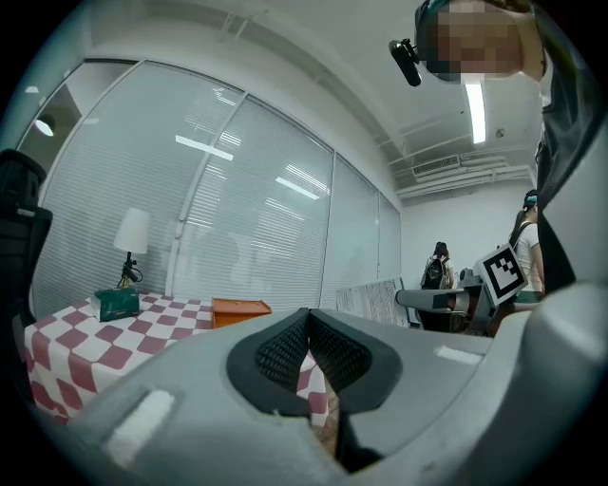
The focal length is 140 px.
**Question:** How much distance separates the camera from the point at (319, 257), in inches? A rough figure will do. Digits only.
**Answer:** 49

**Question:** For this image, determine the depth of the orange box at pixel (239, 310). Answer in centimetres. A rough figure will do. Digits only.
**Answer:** 50

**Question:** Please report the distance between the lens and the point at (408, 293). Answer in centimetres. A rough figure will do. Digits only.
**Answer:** 19

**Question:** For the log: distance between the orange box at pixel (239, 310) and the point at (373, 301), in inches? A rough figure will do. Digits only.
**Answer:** 19

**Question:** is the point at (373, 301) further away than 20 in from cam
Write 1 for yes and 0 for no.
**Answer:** 0

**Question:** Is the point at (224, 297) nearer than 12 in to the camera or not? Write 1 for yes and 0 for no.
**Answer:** 0

